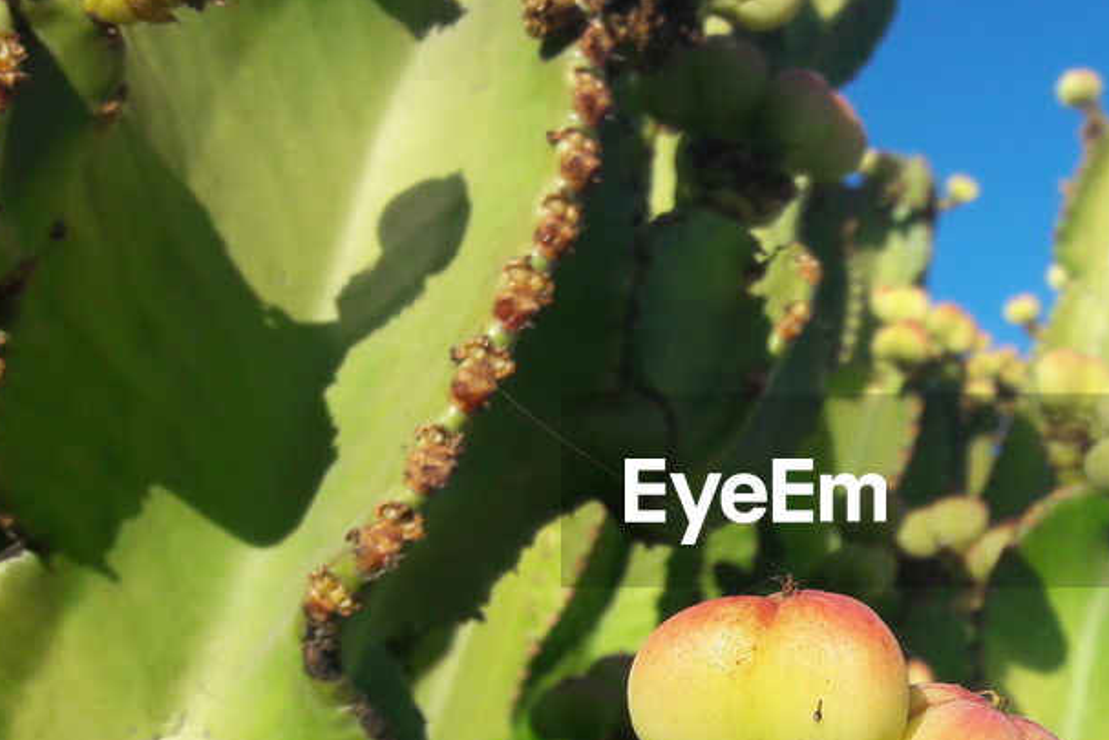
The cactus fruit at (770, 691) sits 18.2 cm from the camera.
